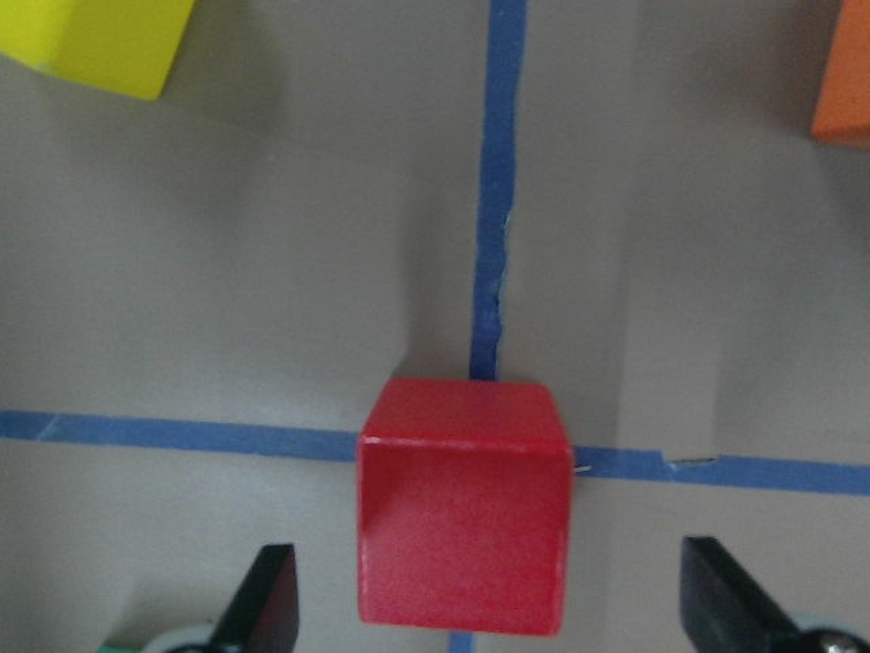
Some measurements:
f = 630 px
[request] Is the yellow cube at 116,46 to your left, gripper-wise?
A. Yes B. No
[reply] A
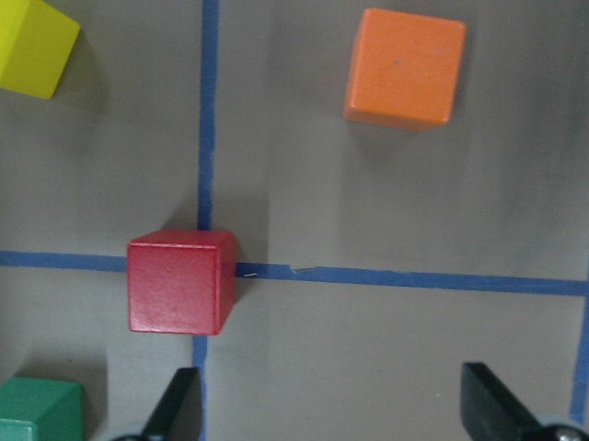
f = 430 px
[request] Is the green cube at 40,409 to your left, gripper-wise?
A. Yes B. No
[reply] A
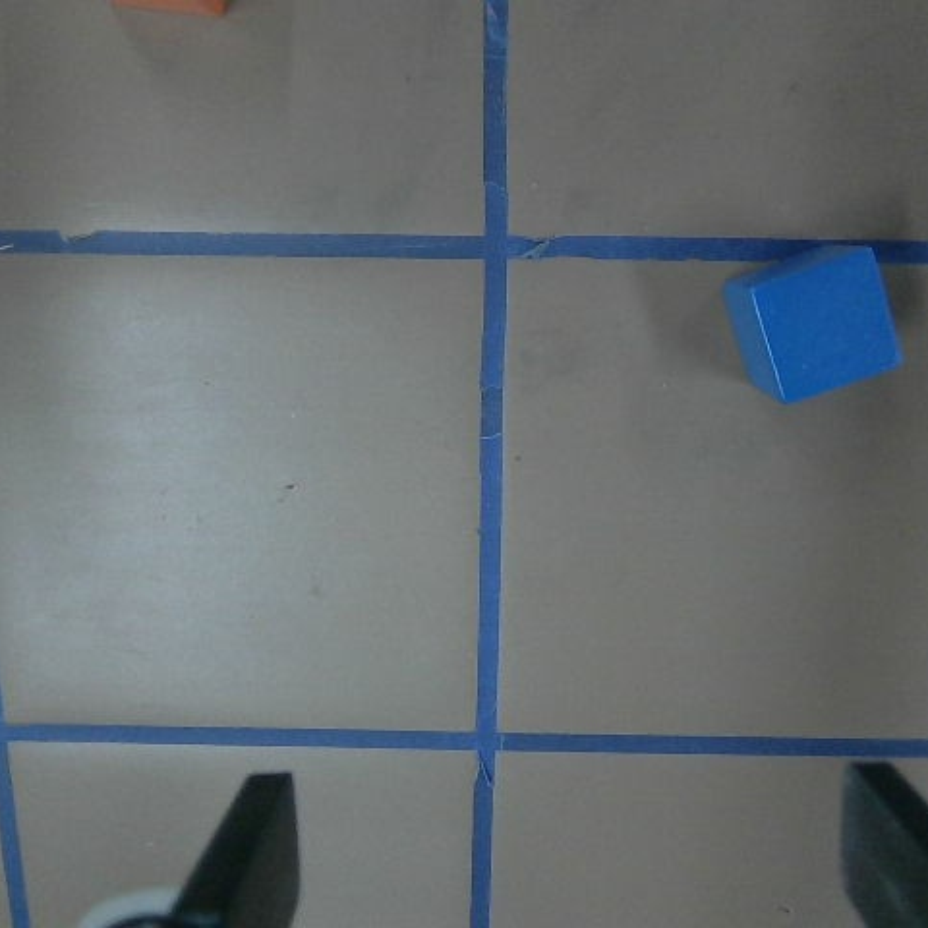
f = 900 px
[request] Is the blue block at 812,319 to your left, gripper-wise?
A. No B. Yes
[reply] A
